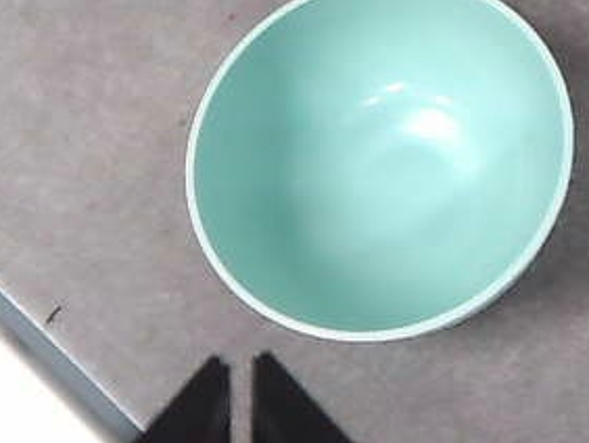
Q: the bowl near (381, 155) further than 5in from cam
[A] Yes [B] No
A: [A]
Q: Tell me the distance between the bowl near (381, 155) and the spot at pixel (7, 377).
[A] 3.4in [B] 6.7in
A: [B]
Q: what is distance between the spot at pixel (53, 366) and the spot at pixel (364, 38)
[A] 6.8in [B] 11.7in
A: [A]
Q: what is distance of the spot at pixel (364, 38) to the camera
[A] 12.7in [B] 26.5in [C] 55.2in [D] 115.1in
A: [A]
